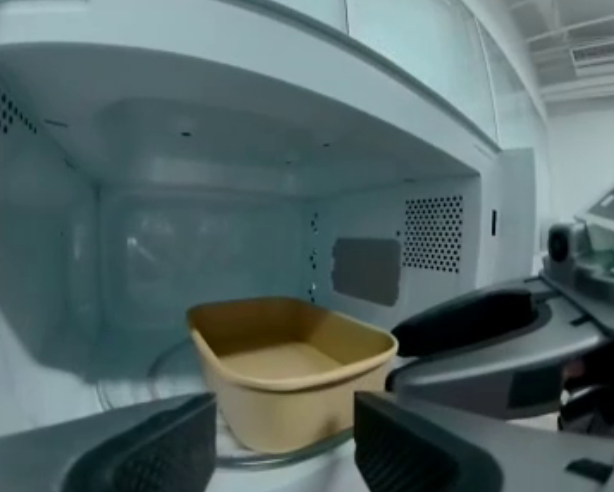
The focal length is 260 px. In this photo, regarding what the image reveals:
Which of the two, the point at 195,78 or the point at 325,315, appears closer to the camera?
the point at 195,78

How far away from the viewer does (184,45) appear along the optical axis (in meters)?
0.071

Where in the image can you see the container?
(289, 369)

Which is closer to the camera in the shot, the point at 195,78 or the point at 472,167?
the point at 195,78

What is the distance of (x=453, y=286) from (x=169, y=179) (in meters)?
0.307

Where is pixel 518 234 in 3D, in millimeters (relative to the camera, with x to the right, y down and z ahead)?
(186, -13, 197)

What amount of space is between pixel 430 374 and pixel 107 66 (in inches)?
6.87

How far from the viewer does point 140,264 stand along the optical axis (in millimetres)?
291

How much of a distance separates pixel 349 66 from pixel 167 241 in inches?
11.63

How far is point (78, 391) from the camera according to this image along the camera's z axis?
12.9cm

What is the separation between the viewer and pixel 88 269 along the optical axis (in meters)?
0.224

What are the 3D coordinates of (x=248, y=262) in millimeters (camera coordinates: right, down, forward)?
(-87, 24, 377)

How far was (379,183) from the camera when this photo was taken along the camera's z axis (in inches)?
10.36

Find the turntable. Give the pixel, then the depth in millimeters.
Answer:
[152,372], 183 millimeters

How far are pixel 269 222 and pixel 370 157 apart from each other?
22.7 centimetres

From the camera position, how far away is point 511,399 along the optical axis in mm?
83

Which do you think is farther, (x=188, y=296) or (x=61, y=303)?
(x=188, y=296)

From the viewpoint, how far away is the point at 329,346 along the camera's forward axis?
0.210 meters

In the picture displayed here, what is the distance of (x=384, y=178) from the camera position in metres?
0.243
